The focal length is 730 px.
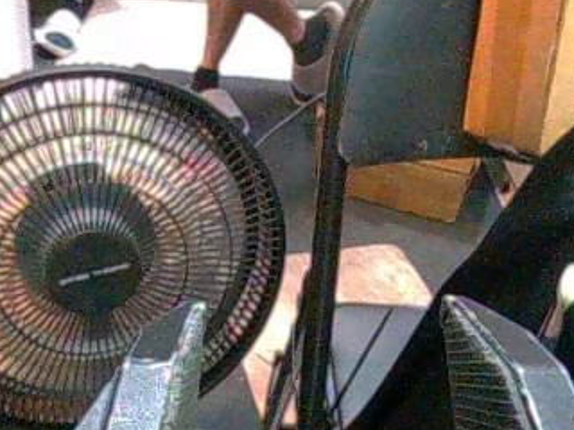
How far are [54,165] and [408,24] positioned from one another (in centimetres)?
28.1

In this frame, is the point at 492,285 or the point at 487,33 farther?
the point at 487,33

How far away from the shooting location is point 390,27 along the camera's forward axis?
498 mm

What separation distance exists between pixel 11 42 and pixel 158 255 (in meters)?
0.71

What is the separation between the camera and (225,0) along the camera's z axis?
4.451 ft

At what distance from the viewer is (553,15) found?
1.376 feet

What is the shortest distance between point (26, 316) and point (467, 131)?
1.242 ft

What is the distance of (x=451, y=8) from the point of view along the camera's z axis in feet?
1.65

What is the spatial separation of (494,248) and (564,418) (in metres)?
0.28

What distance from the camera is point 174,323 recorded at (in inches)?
4.02

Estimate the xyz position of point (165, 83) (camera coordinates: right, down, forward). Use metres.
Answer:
(-0.092, -0.100, 0.557)

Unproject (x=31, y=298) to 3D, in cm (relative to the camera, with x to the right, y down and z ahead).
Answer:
(-21.1, 6.9, 59.1)

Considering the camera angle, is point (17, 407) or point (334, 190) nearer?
point (334, 190)

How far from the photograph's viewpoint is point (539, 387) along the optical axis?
8.5 centimetres

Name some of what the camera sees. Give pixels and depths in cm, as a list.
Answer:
- dark folding chair [417, 76]: 50.7 cm

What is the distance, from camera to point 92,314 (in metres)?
0.61

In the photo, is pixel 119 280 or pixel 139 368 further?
pixel 119 280

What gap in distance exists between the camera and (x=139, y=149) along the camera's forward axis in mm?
577
